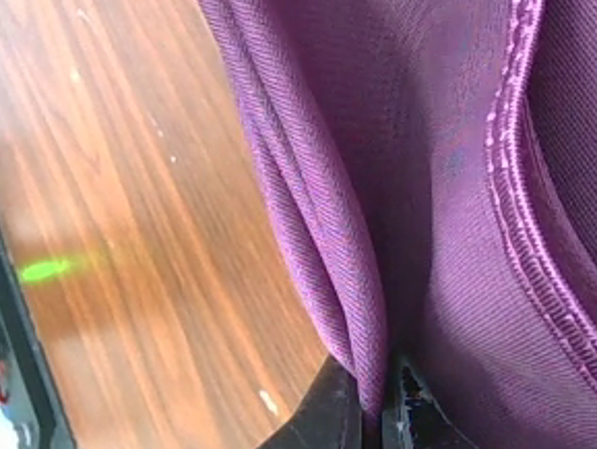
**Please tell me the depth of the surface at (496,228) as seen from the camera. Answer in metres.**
0.108

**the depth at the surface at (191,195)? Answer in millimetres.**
227

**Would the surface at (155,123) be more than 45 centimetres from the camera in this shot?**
no

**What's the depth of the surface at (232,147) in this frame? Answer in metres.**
0.201

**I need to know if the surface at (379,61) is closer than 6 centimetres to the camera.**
no

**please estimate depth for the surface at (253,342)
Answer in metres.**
0.210

